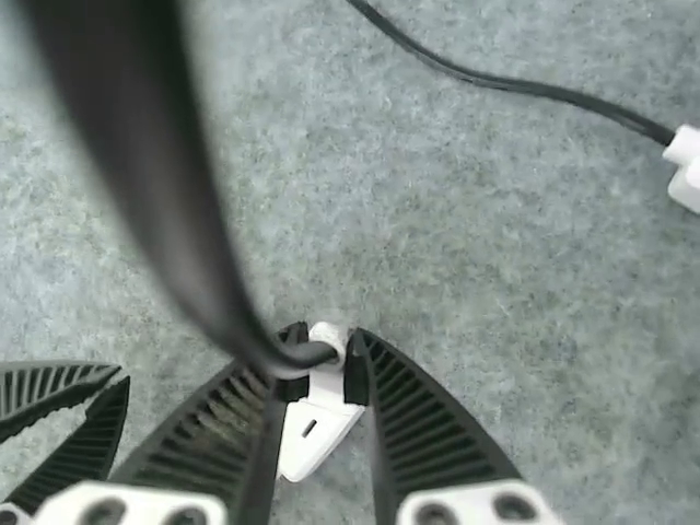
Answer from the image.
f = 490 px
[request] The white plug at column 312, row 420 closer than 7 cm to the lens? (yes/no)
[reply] No.
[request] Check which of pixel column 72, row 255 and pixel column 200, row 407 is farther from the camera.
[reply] Pixel column 72, row 255.
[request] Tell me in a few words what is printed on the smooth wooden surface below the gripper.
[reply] It's plain, fuzzy grey material, not wood.
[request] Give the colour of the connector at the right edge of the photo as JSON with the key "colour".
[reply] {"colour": "white"}
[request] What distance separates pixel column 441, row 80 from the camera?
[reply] 19.4 cm.
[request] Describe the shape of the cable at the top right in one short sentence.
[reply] It is long and thin, with a gentle curve.
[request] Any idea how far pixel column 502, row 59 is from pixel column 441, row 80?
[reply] 2.4 cm.
